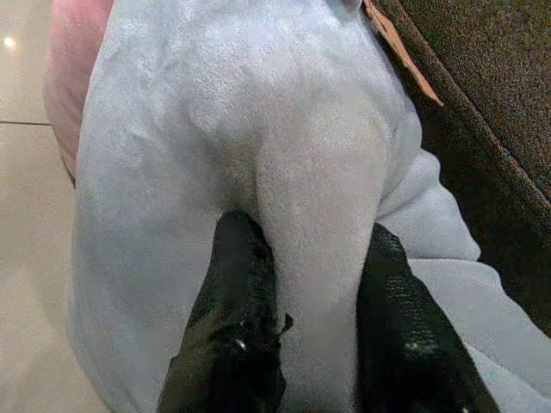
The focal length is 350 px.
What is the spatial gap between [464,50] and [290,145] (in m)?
0.11

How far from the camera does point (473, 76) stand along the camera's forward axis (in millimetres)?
137

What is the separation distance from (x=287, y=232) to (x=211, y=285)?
0.68 inches

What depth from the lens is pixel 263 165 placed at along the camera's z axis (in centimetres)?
7.4

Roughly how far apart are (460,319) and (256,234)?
0.244 ft

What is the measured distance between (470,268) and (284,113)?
86mm

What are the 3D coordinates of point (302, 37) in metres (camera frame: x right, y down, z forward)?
(0.007, -0.040, 0.084)

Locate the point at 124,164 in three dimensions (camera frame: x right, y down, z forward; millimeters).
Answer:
(-49, -13, 113)

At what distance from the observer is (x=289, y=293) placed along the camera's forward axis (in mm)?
65

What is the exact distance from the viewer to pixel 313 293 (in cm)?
6.4

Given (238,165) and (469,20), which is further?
(469,20)

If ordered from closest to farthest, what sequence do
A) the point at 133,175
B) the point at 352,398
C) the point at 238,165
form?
the point at 352,398 → the point at 238,165 → the point at 133,175

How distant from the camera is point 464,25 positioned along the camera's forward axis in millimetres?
134

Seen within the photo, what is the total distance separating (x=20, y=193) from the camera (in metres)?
0.41

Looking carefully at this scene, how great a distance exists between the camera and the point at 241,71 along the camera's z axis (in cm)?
8.1

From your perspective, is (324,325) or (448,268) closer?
(324,325)

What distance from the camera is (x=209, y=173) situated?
9.3cm

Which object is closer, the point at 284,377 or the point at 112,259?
the point at 284,377

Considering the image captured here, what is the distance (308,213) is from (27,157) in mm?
487

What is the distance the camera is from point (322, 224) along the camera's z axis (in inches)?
2.58

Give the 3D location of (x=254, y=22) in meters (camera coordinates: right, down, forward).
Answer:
(-0.005, -0.044, 0.085)

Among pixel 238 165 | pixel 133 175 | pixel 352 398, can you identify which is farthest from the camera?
pixel 133 175

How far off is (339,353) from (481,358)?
43 mm
